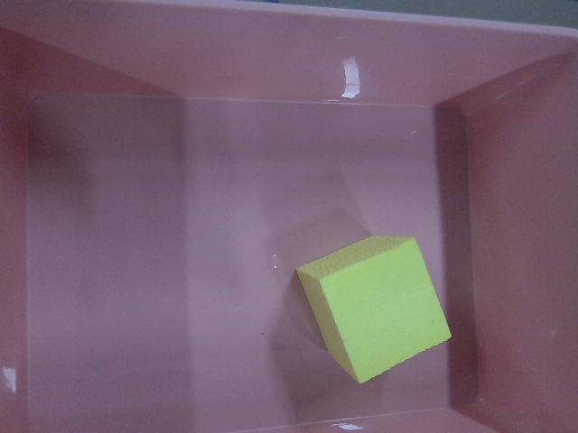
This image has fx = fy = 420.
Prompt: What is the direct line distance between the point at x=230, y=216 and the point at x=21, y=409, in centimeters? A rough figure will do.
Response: 17 centimeters.

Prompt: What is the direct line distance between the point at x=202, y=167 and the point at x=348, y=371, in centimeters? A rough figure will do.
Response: 16 centimeters.

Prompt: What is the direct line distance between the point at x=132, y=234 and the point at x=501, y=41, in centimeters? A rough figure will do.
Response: 24 centimeters.

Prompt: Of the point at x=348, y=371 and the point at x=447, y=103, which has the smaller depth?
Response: The point at x=348, y=371.

